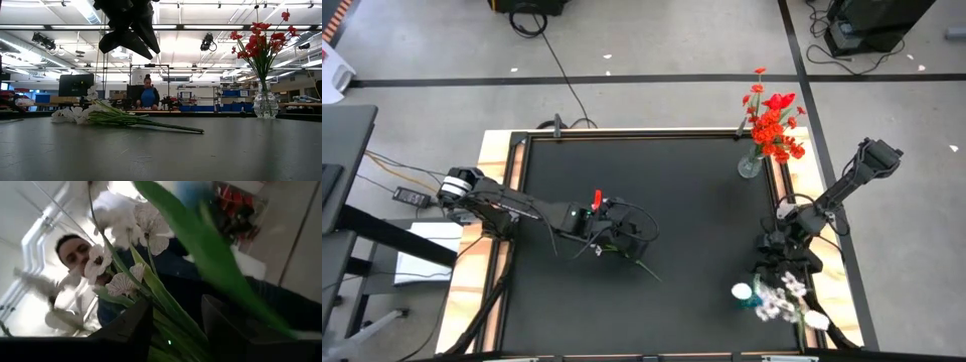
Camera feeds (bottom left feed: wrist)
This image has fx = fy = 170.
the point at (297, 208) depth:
2.6 m.
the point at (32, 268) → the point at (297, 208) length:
3.8 m.
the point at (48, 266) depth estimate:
2.5 m.
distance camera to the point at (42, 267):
2.3 m.
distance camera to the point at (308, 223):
2.2 m.
